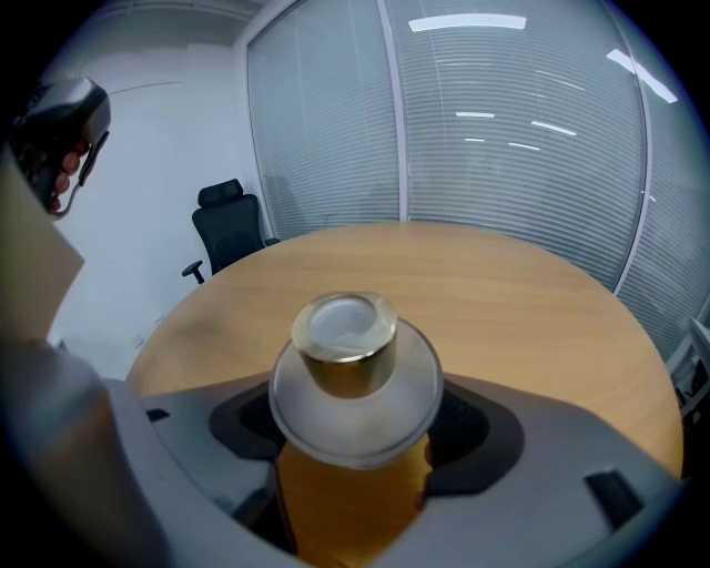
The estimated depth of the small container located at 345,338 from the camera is 6 centimeters.
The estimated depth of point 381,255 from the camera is 36 centimeters.
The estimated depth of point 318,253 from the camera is 41 centimeters.
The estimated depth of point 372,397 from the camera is 7 centimeters.
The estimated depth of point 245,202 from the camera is 105 centimeters.
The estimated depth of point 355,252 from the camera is 39 centimeters.
